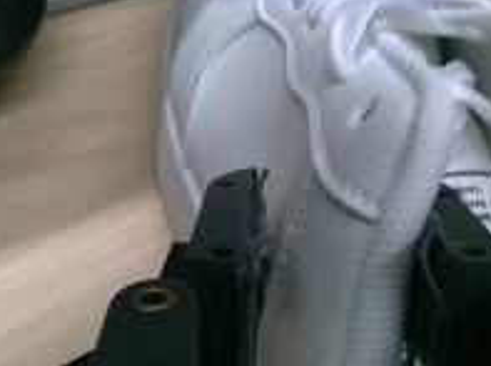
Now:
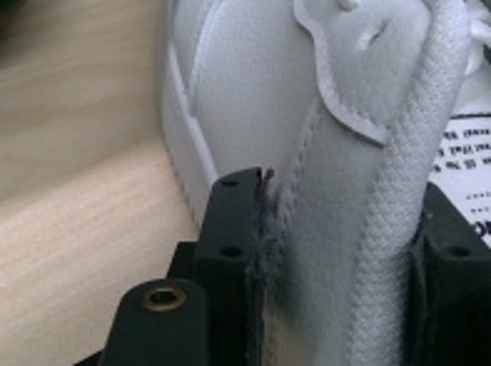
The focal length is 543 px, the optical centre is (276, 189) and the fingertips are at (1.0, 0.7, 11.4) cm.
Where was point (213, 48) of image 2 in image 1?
[207, 104]
